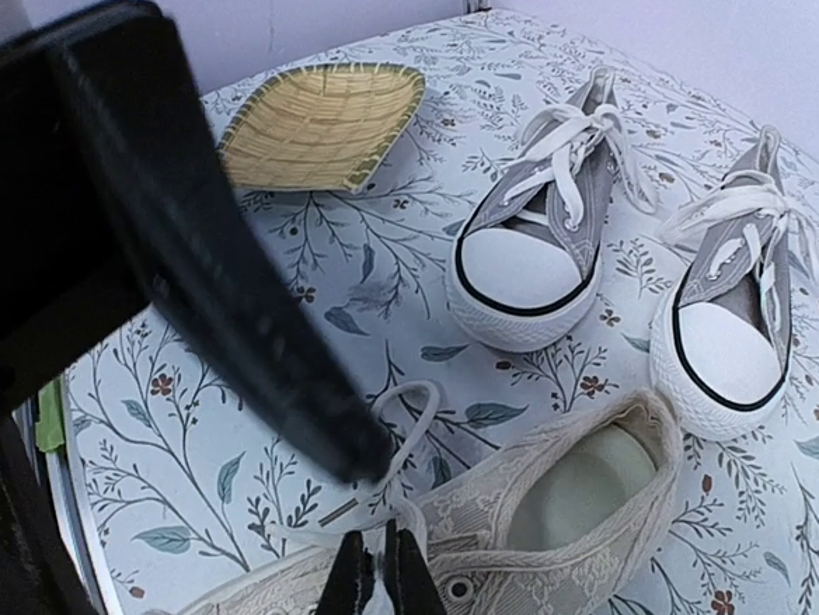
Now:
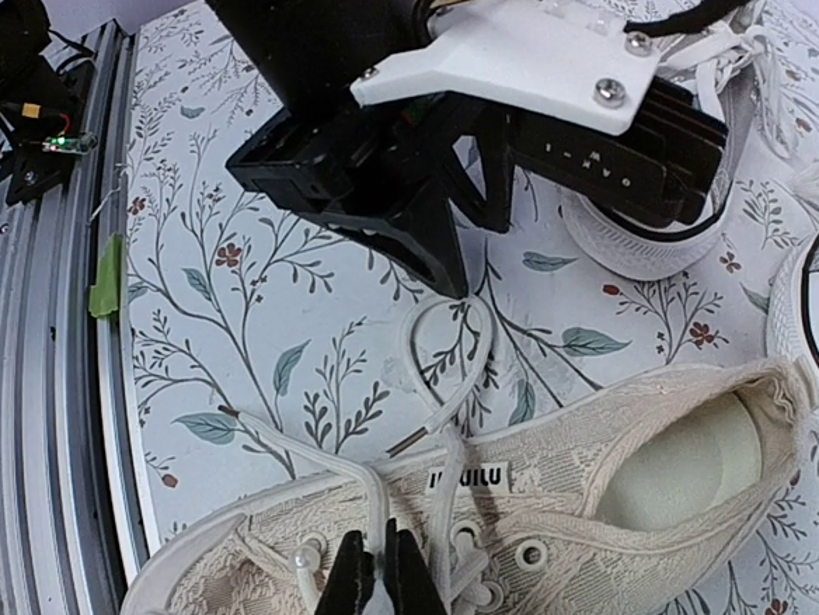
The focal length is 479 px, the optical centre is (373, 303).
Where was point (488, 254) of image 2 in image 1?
[390, 355]
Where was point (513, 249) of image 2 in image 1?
[412, 346]
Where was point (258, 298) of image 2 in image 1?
[194, 420]
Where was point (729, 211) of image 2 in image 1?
[602, 273]
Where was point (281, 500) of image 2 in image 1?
[241, 587]
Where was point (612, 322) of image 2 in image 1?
[508, 392]
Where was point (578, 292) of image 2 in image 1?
[474, 373]
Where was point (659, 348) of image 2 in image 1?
[555, 406]
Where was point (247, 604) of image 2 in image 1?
out of view
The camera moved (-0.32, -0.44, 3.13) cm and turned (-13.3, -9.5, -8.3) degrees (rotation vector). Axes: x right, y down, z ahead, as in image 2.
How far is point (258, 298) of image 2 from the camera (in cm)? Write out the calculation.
Same point in image 1: (194, 420)
Lens distortion: too large to triangulate
Depth ≈ 23.4 cm
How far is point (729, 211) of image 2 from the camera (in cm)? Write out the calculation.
Same point in image 1: (602, 273)
Lens distortion: too large to triangulate
Depth ≈ 21.4 cm
